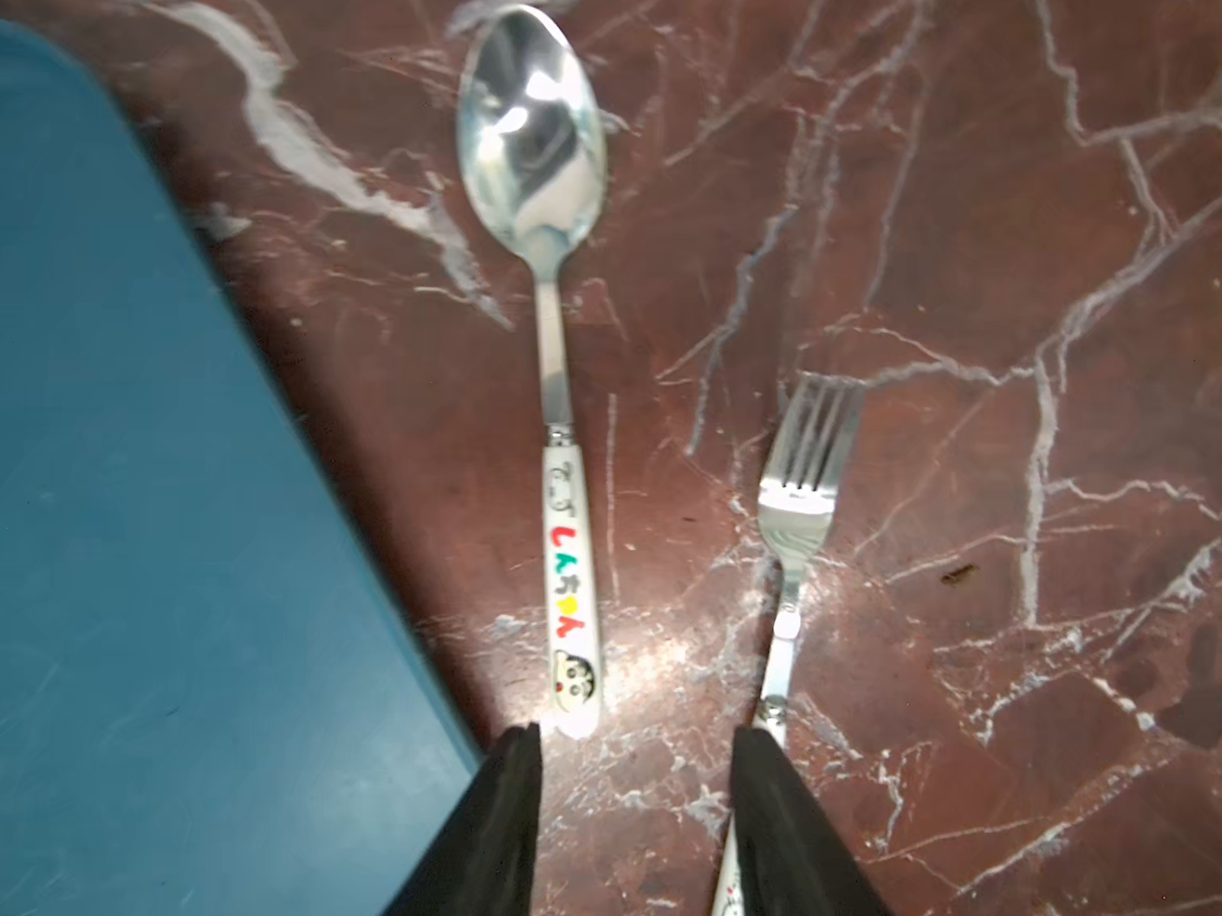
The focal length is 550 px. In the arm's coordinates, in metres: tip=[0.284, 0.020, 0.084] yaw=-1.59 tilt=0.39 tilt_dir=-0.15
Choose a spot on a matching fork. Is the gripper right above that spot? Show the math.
Matching fork: at (811, 450)
Spot straight below the gripper: (624, 602)
Offset right in the image ≈ 0.056 m
Offset up in the image ≈ 0.045 m
Image right, in the arm's axes = (cos(yaw), sin(yaw)) = (cos(-1.59), sin(-1.59)) = (-0.019, -1.000)
Image up, in the arm's axes = (-sin(yaw), cos(yaw)) = (1.000, -0.019)
Move = offset right × image right + offset up × image up = 0.056 × (-0.019, -1.000) + 0.045 × (1.000, -0.019) = (0.044, -0.057) m
Goal = tip + move = (0.284, 0.020) + (0.044, -0.057) = (0.328, -0.037) m
Length of the move = √(0.044² + (-0.057)²) = 0.072 m
Lined up (within 0.02 m)? 0.072 ≥ 0.02, so no
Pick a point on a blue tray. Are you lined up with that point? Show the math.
Blue tray: at (168, 738)
Spot straight below the gripper: (624, 602)
Offset right in the image ≈ -0.132 m
Offset up in the image ≈ -0.035 m
Image right, in the arm's axes = (cos(yaw), sin(yaw)) = (cos(-1.59), sin(-1.59)) = (-0.019, -1.000)
Image up, in the arm's axes = (-sin(yaw), cos(yaw)) = (1.000, -0.019)
Move = offset right × image right + offset up × image up = -0.132 × (-0.019, -1.000) + (-0.035) × (1.000, -0.019) = (-0.032, 0.133) m
Goal = tip + move = (0.284, 0.020) + (-0.032, 0.133) = (0.252, 0.153) m
Length of the move = √((-0.032)² + 0.133²) = 0.137 m
Lined up (within 0.02 m)? 0.137 ≥ 0.02, so no
